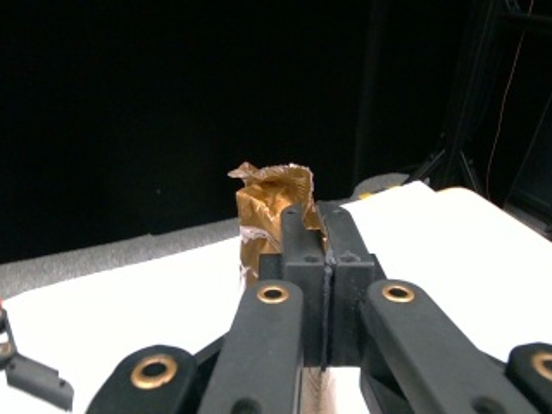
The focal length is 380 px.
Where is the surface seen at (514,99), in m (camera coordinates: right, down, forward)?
(0.708, -0.319, 1.094)

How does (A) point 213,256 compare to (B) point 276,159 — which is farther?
(B) point 276,159

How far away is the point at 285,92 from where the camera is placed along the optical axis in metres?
1.070

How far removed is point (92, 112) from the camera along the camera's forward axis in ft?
3.134

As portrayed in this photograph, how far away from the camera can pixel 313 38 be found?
39.98 inches

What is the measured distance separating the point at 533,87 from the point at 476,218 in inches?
34.04

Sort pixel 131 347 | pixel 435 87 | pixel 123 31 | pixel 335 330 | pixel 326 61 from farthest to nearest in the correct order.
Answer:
pixel 435 87
pixel 326 61
pixel 123 31
pixel 131 347
pixel 335 330

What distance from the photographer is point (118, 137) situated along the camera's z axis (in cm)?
100.6

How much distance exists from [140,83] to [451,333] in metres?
1.020

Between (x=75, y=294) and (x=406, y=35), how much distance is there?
1.122 metres

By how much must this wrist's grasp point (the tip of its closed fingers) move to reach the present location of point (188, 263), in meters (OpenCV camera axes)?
(-0.095, 0.048, 0.255)

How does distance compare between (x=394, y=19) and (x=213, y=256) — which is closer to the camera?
(x=213, y=256)

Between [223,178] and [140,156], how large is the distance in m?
0.250

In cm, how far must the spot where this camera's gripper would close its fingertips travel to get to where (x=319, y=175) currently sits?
116.5

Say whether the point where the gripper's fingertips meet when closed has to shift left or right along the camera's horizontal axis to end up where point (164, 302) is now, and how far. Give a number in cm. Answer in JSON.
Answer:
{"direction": "left", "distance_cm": 10.8}

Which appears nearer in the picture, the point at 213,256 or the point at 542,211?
the point at 213,256

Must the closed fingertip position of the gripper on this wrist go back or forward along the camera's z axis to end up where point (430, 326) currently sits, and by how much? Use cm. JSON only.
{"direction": "back", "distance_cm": 5.2}

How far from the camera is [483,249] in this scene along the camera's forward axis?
384 mm

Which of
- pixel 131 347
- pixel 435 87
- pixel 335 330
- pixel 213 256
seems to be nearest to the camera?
pixel 335 330

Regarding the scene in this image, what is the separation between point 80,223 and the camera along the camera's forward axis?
3.666 ft

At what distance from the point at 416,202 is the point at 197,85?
73.4 centimetres

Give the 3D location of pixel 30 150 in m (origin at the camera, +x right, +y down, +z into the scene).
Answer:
(-0.630, -0.144, 0.962)

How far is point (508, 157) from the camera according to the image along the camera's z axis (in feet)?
3.875

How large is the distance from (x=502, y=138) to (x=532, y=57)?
251mm

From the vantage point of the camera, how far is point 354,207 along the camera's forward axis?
0.439 metres

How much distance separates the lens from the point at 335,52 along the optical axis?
3.463 feet

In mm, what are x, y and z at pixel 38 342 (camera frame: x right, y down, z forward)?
(-189, 108, 299)
